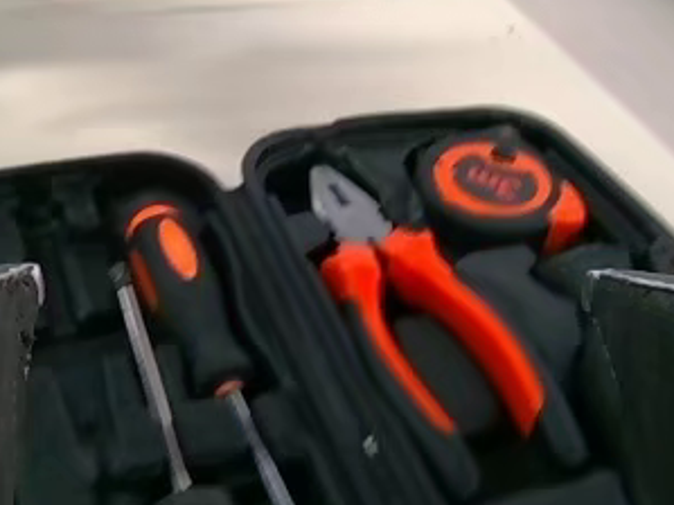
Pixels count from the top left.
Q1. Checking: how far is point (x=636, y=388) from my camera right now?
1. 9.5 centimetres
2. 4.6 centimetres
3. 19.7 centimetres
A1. 1

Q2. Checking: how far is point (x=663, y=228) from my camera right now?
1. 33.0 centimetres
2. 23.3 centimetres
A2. 1

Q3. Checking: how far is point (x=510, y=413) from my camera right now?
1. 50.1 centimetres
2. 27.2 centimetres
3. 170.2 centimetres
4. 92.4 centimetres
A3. 2

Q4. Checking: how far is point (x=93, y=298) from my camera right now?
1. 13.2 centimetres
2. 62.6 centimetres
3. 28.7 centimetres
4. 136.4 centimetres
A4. 3

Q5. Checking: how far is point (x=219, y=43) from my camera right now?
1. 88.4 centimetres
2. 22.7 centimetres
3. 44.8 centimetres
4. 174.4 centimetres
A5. 3

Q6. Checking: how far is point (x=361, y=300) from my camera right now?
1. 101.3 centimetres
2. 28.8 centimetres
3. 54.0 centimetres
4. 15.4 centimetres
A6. 2

